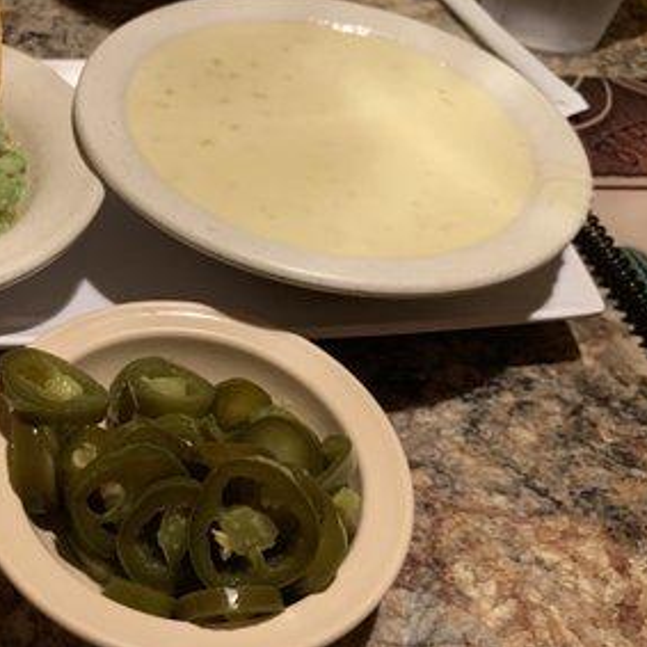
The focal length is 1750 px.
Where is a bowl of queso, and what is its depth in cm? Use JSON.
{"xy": [330, 145], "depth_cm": 58.8}
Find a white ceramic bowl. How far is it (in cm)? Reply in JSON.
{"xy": [321, 268], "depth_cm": 52.4}
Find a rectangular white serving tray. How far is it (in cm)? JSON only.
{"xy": [85, 289], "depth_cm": 56.3}
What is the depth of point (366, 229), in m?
0.552
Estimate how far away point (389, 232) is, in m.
0.553
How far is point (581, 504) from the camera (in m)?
0.529
